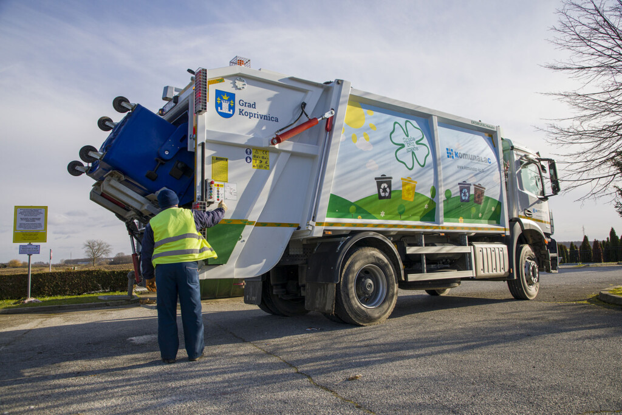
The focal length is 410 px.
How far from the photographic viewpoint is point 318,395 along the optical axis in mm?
2832

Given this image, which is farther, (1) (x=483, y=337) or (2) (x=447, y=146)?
(2) (x=447, y=146)

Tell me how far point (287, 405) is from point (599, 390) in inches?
86.7

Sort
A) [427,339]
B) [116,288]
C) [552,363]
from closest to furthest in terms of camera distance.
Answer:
[552,363] → [427,339] → [116,288]

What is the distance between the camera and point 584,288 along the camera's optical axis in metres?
9.21

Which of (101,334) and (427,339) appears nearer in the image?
(427,339)

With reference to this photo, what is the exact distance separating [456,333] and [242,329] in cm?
273

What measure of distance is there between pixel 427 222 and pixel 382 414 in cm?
412

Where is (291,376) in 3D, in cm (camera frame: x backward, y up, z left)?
(-328, -136, 15)

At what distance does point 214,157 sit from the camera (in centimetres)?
457

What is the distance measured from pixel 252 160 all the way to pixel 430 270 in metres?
3.51

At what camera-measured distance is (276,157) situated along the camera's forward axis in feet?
16.3

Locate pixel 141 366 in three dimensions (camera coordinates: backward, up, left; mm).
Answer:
(-3760, -1462, 1565)

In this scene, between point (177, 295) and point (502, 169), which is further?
point (502, 169)

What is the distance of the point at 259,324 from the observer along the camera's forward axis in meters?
5.77

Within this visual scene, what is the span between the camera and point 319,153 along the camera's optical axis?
5.21m

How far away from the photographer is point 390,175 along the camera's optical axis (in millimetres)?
5836

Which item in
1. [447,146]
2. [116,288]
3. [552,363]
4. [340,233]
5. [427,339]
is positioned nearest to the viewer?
[552,363]

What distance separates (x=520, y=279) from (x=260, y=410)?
21.2 feet

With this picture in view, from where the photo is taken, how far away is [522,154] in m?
8.41

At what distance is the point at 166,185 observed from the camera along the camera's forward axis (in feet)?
15.6

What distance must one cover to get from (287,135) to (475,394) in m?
3.39

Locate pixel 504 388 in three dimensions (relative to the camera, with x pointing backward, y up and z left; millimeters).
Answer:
(-2896, -1286, -1374)
